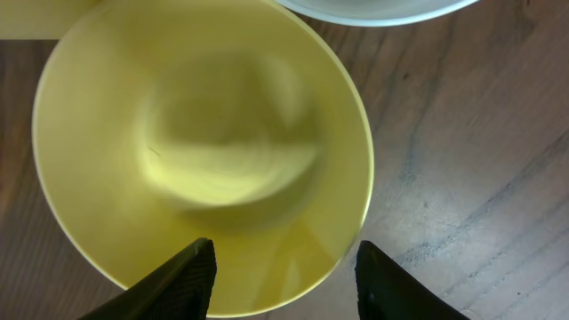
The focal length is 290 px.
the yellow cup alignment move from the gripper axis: 39 mm to the left and 20 mm up
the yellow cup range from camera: 141 mm
